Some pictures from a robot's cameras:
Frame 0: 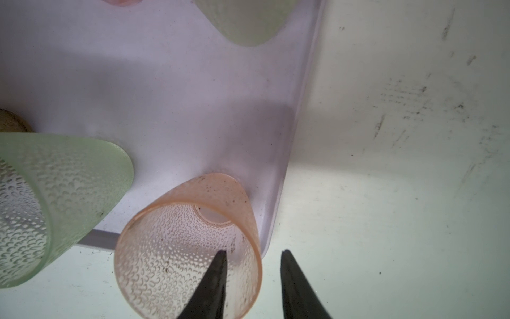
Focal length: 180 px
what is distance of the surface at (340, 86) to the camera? About 146 millimetres.
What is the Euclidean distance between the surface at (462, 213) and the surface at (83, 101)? About 347 millimetres.
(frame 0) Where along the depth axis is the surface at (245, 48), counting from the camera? About 136 millimetres.
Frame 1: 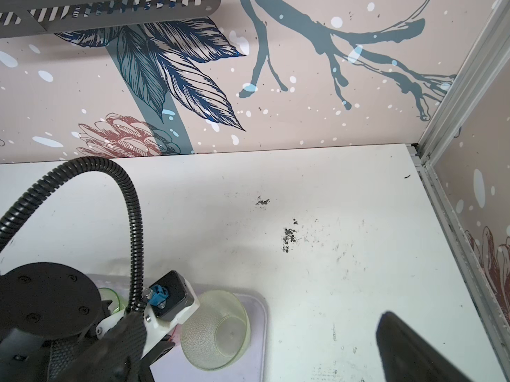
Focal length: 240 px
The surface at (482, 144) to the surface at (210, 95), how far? About 519 millimetres.
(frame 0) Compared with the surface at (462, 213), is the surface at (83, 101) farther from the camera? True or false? False.
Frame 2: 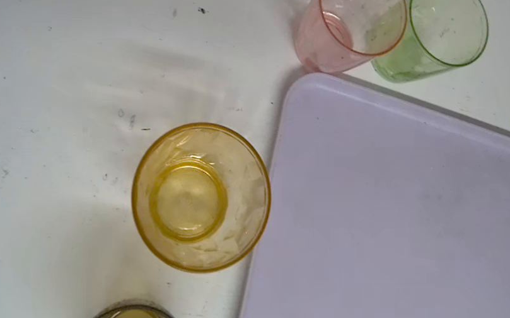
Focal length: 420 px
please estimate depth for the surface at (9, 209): About 308 millimetres.
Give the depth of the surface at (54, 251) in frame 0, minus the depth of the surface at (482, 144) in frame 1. -318 millimetres.
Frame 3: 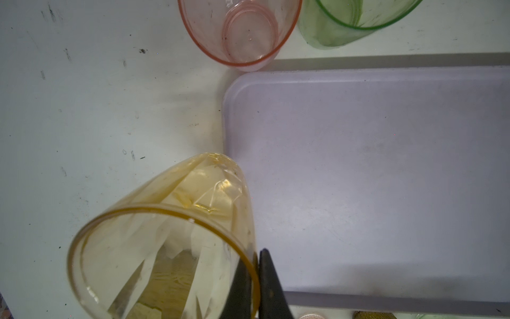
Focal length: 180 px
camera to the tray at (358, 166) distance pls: About 196 millimetres.
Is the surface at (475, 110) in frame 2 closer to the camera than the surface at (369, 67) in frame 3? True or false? False.
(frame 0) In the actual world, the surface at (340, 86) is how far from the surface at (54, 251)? About 207 millimetres.
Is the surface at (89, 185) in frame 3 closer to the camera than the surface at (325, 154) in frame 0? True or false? False.
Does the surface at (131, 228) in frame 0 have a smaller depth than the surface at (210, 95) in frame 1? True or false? True.
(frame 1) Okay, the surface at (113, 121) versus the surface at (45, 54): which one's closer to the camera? The surface at (45, 54).
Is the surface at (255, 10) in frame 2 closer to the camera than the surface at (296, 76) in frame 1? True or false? True.
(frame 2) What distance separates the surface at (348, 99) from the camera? About 386 millimetres.
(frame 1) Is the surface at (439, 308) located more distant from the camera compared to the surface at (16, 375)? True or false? True.
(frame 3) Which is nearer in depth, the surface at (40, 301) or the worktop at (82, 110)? The worktop at (82, 110).
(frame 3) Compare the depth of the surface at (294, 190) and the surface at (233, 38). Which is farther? The surface at (294, 190).
